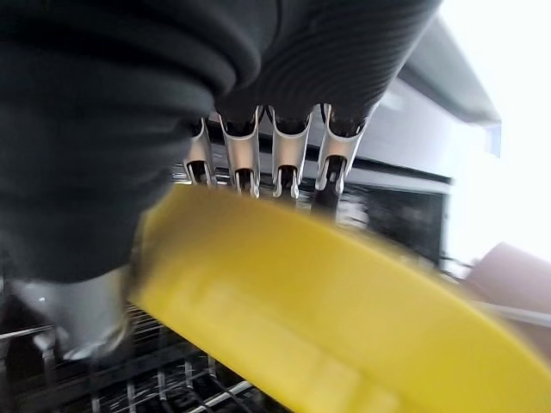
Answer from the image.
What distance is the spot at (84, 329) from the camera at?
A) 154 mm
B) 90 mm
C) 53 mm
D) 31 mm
B
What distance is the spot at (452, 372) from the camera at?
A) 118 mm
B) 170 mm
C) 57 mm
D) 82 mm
D
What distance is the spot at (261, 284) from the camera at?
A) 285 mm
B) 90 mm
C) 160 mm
B
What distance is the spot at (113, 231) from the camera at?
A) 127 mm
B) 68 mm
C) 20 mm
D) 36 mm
B
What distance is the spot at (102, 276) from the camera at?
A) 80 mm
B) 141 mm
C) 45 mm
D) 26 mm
A
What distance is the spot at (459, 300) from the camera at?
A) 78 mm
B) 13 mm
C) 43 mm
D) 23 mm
A
